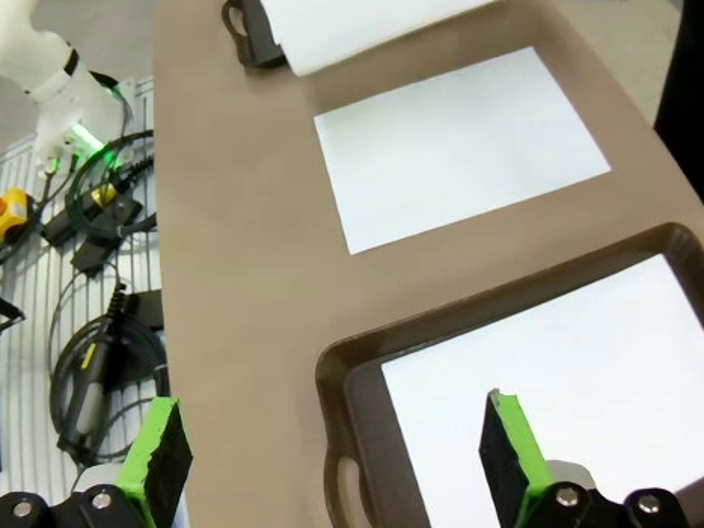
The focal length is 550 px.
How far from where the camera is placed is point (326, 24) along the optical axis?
498 mm

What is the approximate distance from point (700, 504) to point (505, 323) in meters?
0.254

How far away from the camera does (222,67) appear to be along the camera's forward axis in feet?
2.512

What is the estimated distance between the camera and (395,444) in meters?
0.465

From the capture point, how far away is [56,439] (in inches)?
28.18

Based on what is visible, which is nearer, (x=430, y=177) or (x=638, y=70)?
(x=430, y=177)

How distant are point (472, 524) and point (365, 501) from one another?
0.313 feet

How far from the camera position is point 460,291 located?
0.523m

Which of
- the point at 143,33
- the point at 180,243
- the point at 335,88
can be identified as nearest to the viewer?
the point at 180,243

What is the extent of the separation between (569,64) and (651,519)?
25.78 inches

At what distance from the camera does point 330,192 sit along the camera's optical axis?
613mm

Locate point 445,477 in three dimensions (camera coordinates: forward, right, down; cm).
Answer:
(44.1, 8.1, 18.4)

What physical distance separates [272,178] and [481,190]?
24.8 cm

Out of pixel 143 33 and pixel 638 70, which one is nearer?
pixel 638 70

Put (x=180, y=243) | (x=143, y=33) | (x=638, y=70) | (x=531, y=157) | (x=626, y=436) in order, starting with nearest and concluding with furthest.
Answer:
1. (x=626, y=436)
2. (x=531, y=157)
3. (x=180, y=243)
4. (x=638, y=70)
5. (x=143, y=33)

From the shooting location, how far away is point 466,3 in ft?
1.617

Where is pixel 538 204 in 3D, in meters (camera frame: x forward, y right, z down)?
(0.544, 0.196, -0.061)

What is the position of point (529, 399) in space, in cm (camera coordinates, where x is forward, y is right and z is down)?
(45.5, 15.8, 12.0)

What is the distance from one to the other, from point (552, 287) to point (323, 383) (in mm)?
230

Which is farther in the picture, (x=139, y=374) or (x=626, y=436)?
(x=139, y=374)

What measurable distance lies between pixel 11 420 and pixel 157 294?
0.348m

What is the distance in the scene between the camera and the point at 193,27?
0.840m

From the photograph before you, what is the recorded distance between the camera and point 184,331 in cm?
57.5
